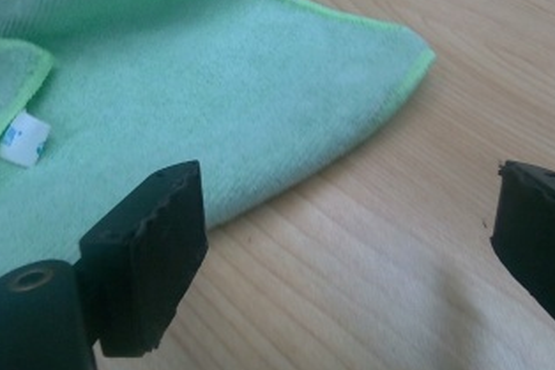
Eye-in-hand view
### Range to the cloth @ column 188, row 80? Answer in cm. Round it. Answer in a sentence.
From the viewpoint of this photo, the cloth @ column 188, row 80 is 18 centimeters away.

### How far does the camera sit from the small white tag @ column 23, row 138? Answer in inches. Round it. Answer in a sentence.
In this image, the depth of the small white tag @ column 23, row 138 is roughly 6 inches.

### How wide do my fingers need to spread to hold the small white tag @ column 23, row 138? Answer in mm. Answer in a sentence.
For the small white tag @ column 23, row 138, the width is 17 millimeters.

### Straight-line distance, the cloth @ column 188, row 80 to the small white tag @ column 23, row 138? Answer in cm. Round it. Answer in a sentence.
Measured point to point, the cloth @ column 188, row 80 and the small white tag @ column 23, row 138 are 7 centimeters apart.

